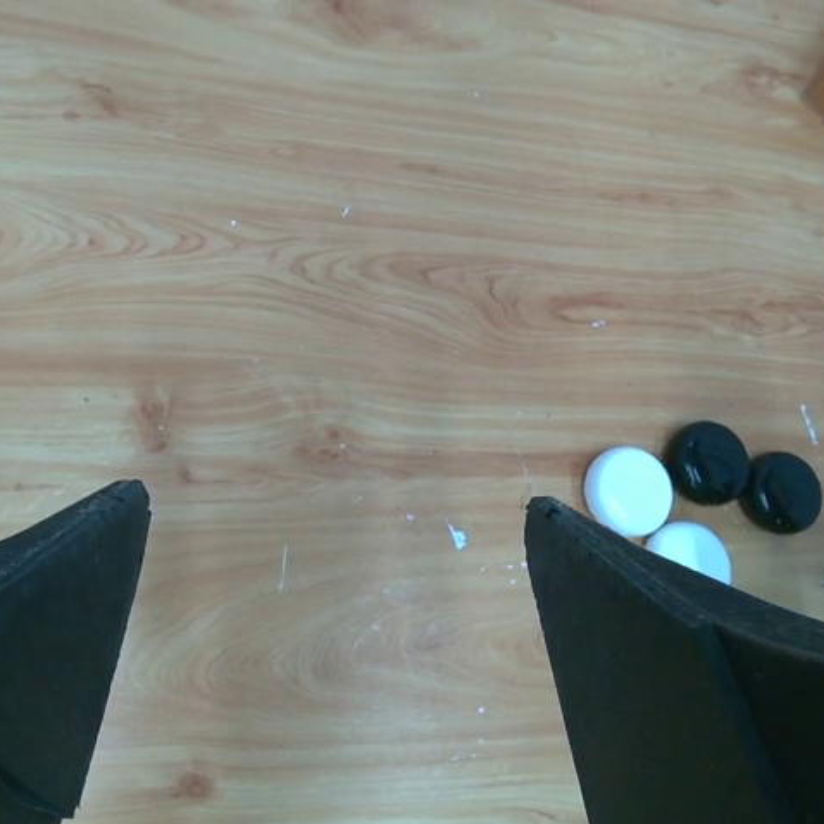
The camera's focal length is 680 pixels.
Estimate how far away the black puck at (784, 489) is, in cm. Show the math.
Actual size ≈ 4.8 cm
Opposite edges: (772, 531), (795, 455)
Apparent size = √((795 - 772)² + (531 - 455)²) = 79 px
Depth = focal length · actual size / apparent size = 680 · 4.8 / 79 = 41.3 cm
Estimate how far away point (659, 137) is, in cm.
44.8
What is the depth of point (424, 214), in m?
0.393
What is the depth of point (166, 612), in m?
0.314
